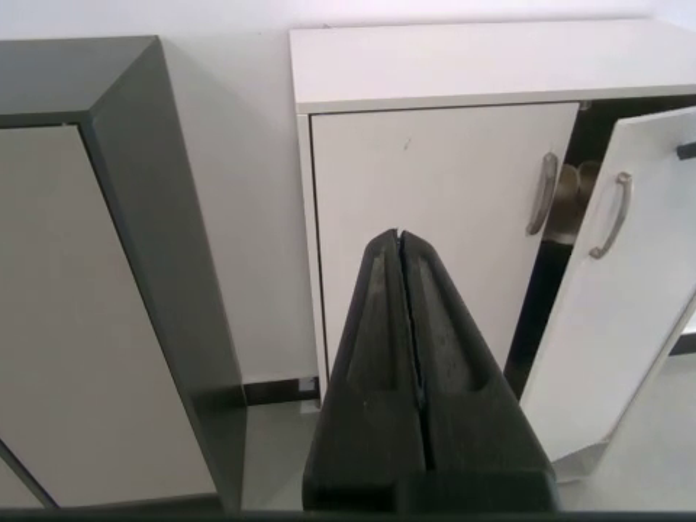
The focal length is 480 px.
<question>depth of the spot at (454,122)
Report lengths in centimeters.</question>
<answer>40.7 centimeters</answer>
<question>which one is more distant the spot at (471,86) or the spot at (579,409)</question>
<answer>the spot at (579,409)</answer>
<question>Any idea how far the spot at (680,485) is from the spot at (579,409) (centimeters)?</question>
<answer>43.1 centimeters</answer>
<question>depth of the spot at (669,248)
Report lengths in centimeters.</question>
<answer>51.8 centimeters</answer>
<question>Does the spot at (396,81) lie beyond 70 centimeters of the camera?</question>
<answer>nope</answer>
<question>Which of the spot at (453,189) and the spot at (680,485) is at the front, depth-wise?</question>
<answer>the spot at (453,189)</answer>
<question>Between the spot at (669,248) and the spot at (453,189), how far is it (centimeters)?</question>
<answer>26.8 centimeters</answer>
